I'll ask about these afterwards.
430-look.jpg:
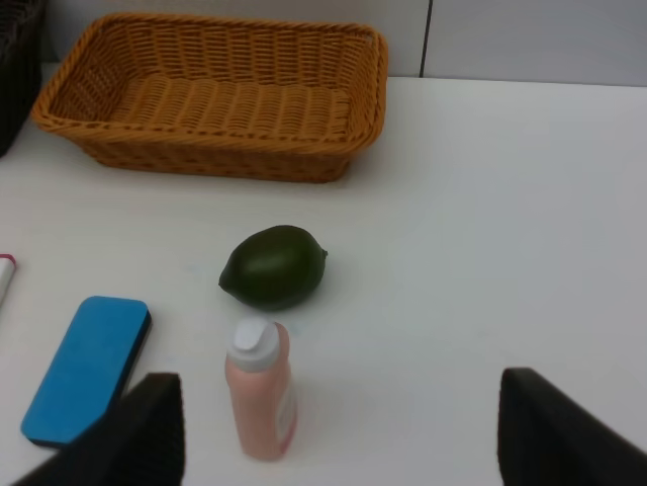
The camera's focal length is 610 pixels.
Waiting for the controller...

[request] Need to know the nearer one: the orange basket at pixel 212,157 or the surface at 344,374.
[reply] the surface at 344,374
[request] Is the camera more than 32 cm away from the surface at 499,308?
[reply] yes
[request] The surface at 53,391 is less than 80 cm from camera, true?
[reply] yes
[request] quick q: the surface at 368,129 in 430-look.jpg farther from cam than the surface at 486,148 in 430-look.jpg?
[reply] no
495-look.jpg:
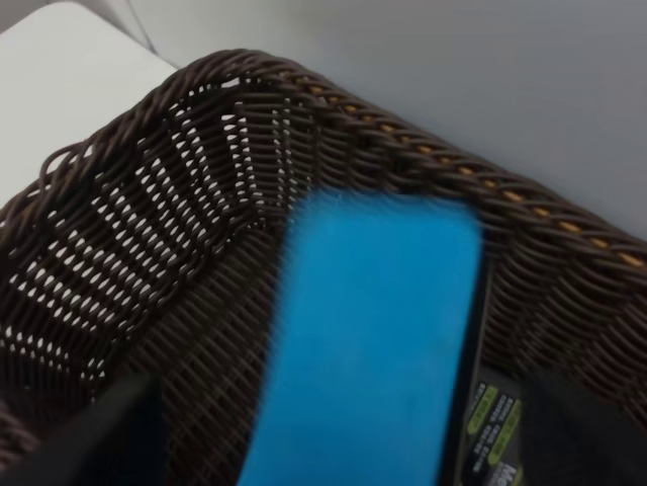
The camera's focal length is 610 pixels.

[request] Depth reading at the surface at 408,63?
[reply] 33.6 cm
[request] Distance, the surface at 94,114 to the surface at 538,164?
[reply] 36.6 cm
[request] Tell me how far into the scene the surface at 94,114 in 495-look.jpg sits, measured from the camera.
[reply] 51.6 cm
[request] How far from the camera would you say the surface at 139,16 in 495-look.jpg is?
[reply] 52.0 cm
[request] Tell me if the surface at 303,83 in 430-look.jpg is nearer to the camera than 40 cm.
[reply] no
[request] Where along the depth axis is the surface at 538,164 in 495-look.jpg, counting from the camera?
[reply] 32.7 cm
